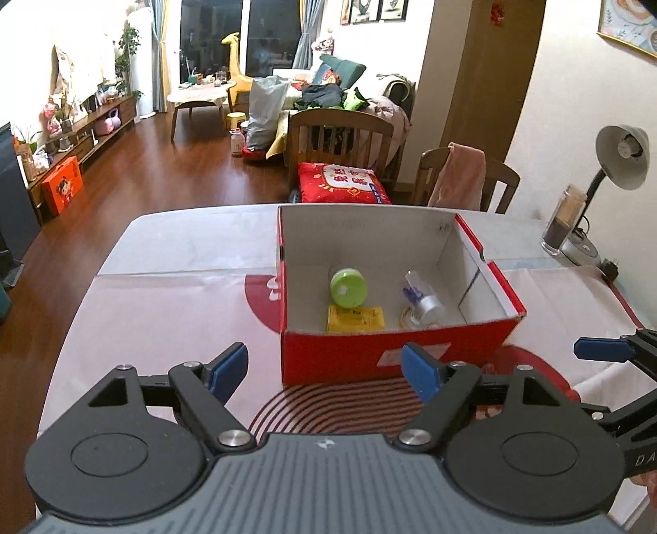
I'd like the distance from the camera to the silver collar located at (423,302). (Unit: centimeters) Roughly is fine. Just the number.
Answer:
39
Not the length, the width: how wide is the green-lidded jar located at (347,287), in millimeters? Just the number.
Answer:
47
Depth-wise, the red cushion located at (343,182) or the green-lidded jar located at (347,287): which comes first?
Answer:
green-lidded jar
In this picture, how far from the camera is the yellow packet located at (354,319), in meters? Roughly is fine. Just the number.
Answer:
0.38
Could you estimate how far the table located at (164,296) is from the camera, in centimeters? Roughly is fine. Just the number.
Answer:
41
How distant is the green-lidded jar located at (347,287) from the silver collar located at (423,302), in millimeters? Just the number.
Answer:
106
